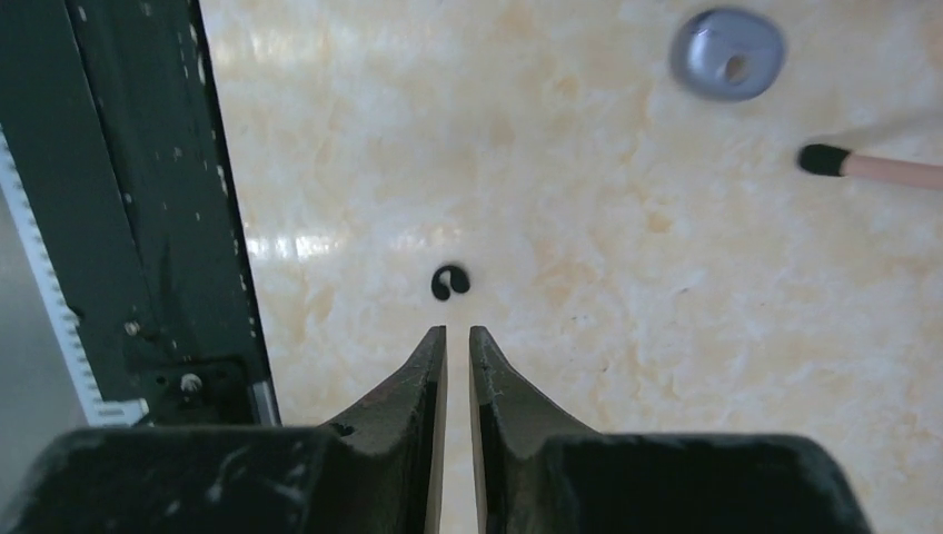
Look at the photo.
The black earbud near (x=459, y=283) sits 7.1 in from the gripper's fingertips.
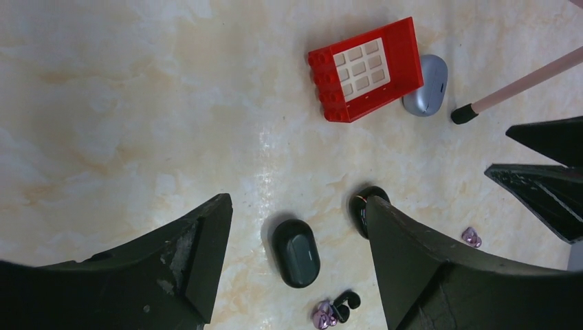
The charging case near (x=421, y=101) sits 8.5 in from the gripper's fingertips.
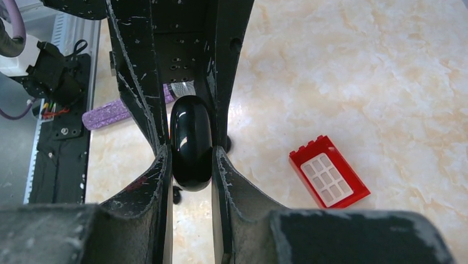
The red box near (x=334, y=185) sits 13.2 in from the gripper's fingertips.
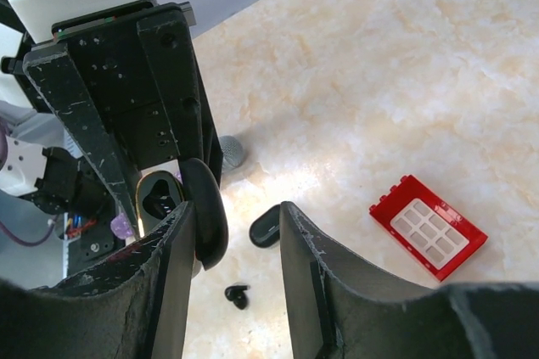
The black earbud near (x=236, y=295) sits 13.9 in from the gripper's fingertips.
